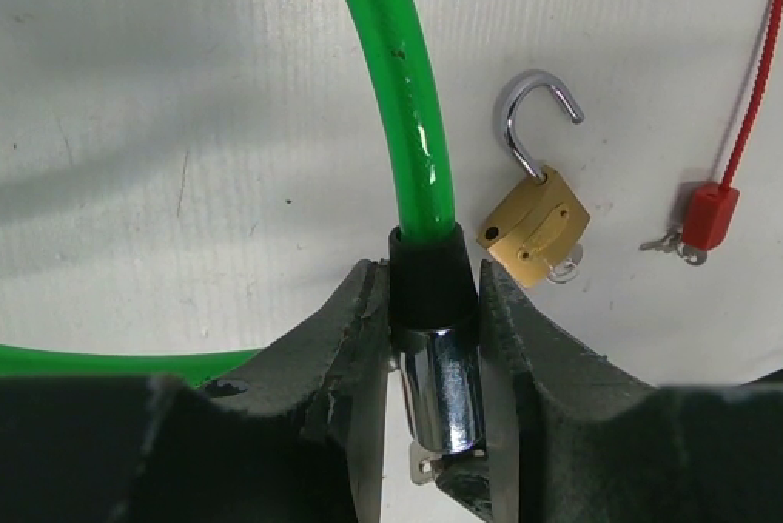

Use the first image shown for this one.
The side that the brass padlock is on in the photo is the right.
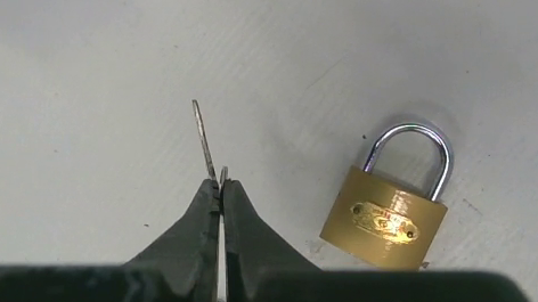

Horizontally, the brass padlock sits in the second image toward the right.
